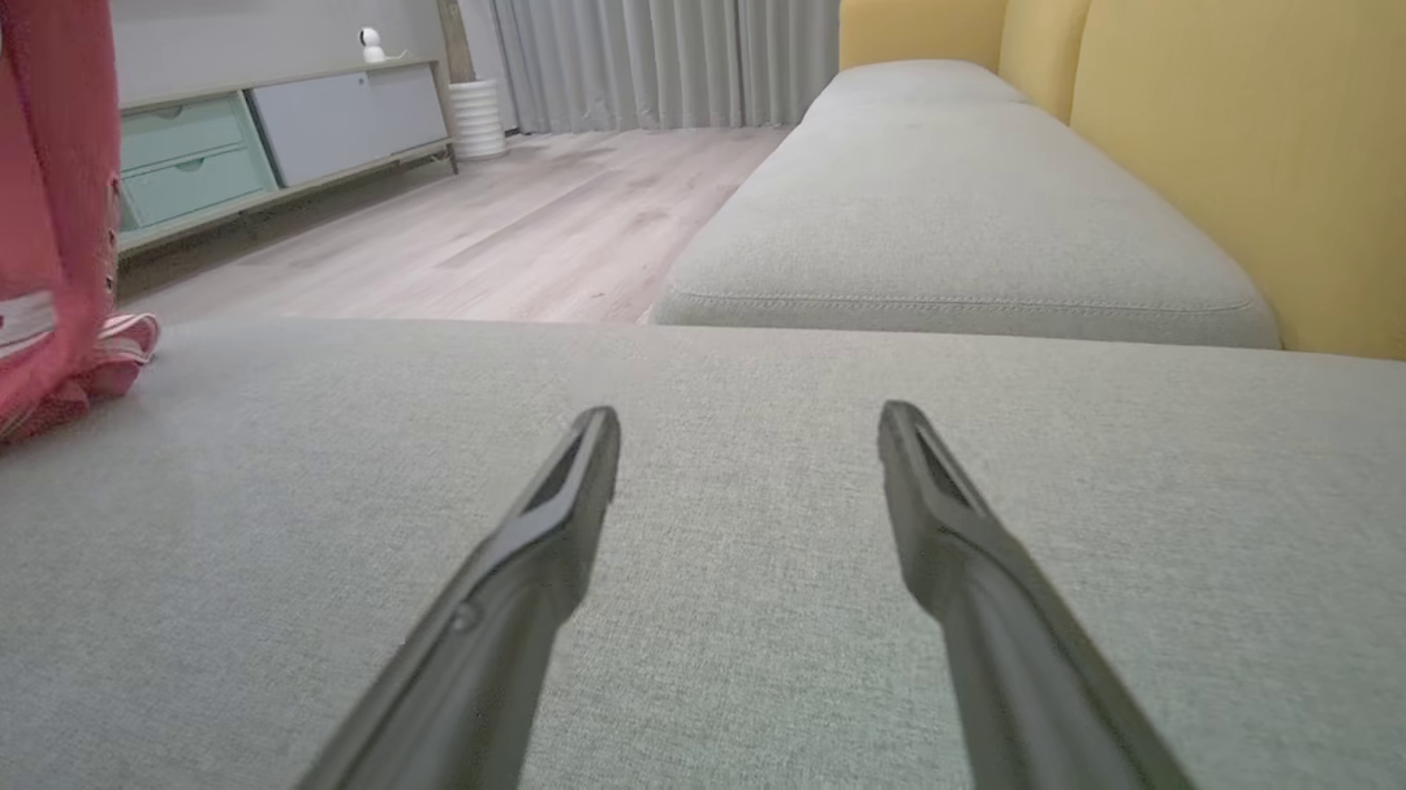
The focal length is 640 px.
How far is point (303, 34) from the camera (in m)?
2.466
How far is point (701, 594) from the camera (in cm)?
21.4
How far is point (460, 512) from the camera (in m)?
0.258
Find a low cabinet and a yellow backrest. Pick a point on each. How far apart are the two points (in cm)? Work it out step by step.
Low cabinet: at (245, 139), depth ≈ 195.4 cm
Yellow backrest: at (1337, 100), depth ≈ 48.7 cm
Gap in the image plane ≈ 208.0 cm
Depth gap = 195.4 − 48.7 = 146.7 cm
Distance = √(gap in the image plane² + depth gap²) = √(208.0² + 146.7²) = 254.5 cm
